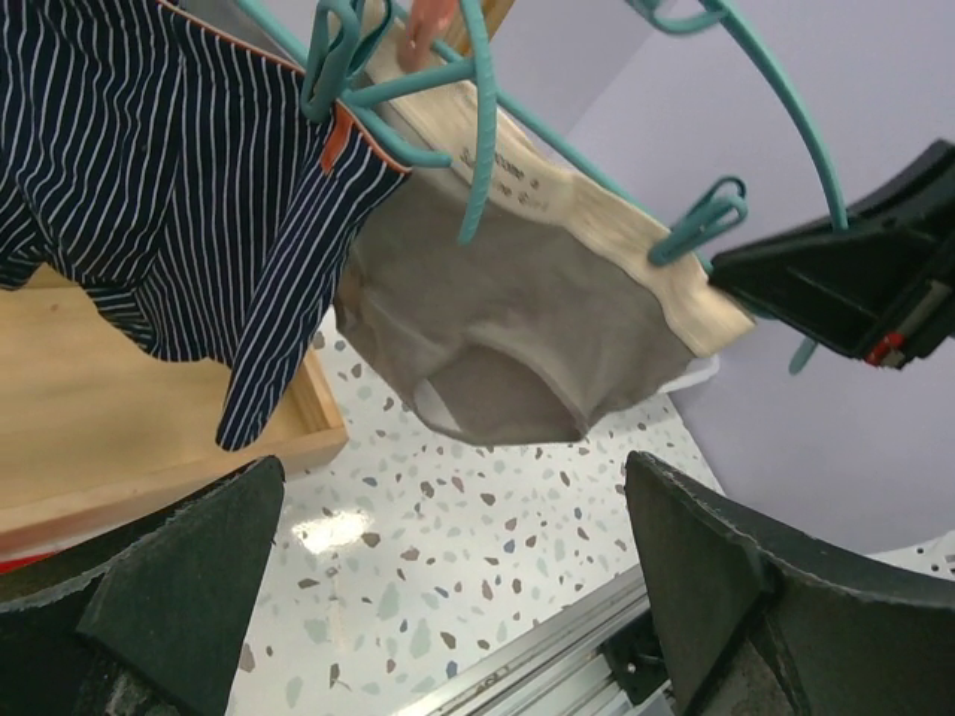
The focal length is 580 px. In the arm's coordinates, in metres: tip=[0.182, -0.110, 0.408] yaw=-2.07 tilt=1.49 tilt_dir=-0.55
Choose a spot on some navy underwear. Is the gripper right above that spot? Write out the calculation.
Navy underwear: at (151, 179)
Where the gripper would land: (180, 674)
Error right in the picture ≈ -0.108 m
Error up in the picture ≈ 0.164 m
Picture right, in the arm's axes = (cos(yaw), sin(yaw)) = (cos(-2.07), sin(-2.07)) = (-0.479, -0.878)
Picture up, in the arm's axes = (-sin(yaw), cos(yaw)) = (0.878, -0.479)
Move = error right × picture right + error up × picture up = -0.108 × (-0.479, -0.878) + 0.164 × (0.878, -0.479) = (0.196, 0.016) m
New position = tip + move = (0.182, -0.110) + (0.196, 0.016) = (0.378, -0.094) m
Length of the move = √(0.196² + 0.016²) = 0.197 m
Lined up (within 0.02 m)? 0.197 ≥ 0.02, so no
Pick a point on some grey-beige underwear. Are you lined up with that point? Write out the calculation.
Grey-beige underwear: at (523, 330)
Where the gripper would land: (180, 674)
Error right in the picture ≈ 0.103 m
Error up in the picture ≈ 0.161 m
Picture right, in the arm's axes = (cos(yaw), sin(yaw)) = (cos(-2.07), sin(-2.07)) = (-0.479, -0.878)
Picture up, in the arm's axes = (-sin(yaw), cos(yaw)) = (0.878, -0.479)
Move = error right × picture right + error up × picture up = 0.103 × (-0.479, -0.878) + 0.161 × (0.878, -0.479) = (0.092, -0.168) m
New position = tip + move = (0.182, -0.110) + (0.092, -0.168) = (0.274, -0.278) m
Length of the move = √(0.092² + (-0.168)²) = 0.192 m
Lined up (within 0.02 m)? 0.192 ≥ 0.02, so no
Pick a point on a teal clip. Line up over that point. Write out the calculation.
Teal clip: at (700, 224)
Where the gripper would land: (180, 674)
Error right in the picture ≈ 0.133 m
Error up in the picture ≈ 0.162 m
Picture right, in the arm's axes = (cos(yaw), sin(yaw)) = (cos(-2.07), sin(-2.07)) = (-0.479, -0.878)
Picture up, in the arm's axes = (-sin(yaw), cos(yaw)) = (0.878, -0.479)
Move = error right × picture right + error up × picture up = 0.133 × (-0.479, -0.878) + 0.162 × (0.878, -0.479) = (0.079, -0.194) m
New position = tip + move = (0.182, -0.110) + (0.079, -0.194) = (0.261, -0.304) m
Length of the move = √(0.079² + (-0.194)²) = 0.209 m
Lined up to begin with (within 0.02 m)? 0.209 ≥ 0.02, so no
